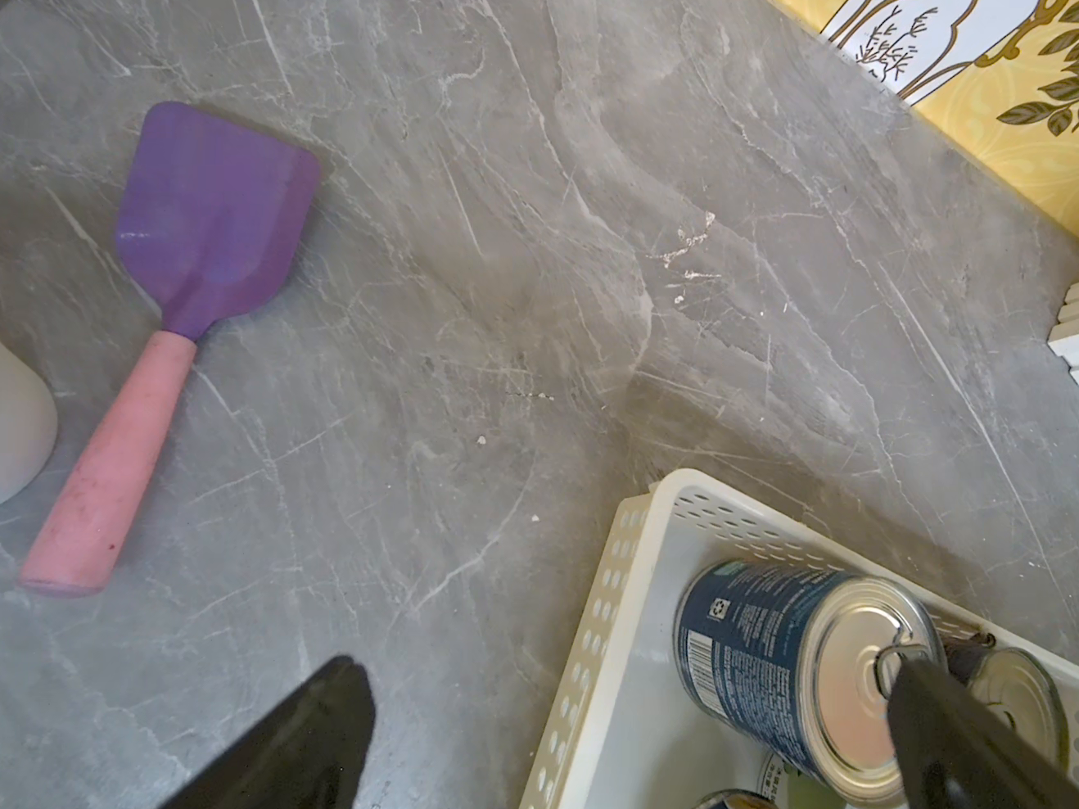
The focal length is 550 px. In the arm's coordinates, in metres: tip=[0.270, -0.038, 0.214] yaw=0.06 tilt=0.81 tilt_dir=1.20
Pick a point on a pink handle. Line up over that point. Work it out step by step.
Pink handle: at (117, 465)
Going straight down, the gripper lands at: (459, 583)
Error right in the picture ≈ -0.139 m
Error up in the picture ≈ 0.048 m
Picture right, in the arm's axes = (cos(yaw), sin(yaw)) = (cos(0.06), sin(0.06)) = (0.998, 0.060)
Picture up, in the arm's axes = (-sin(yaw), cos(yaw)) = (-0.060, 0.998)
Move = error right × picture right + error up × picture up = -0.139 × (0.998, 0.060) + 0.048 × (-0.060, 0.998) = (-0.142, 0.040) m
Goal = tip + move = (0.270, -0.038) + (-0.142, 0.040) = (0.128, 0.002) m
Distance to move = √((-0.142)² + 0.040²) = 0.148 m
Lined up before moving (within 0.02 m)? 0.148 ≥ 0.02, so no
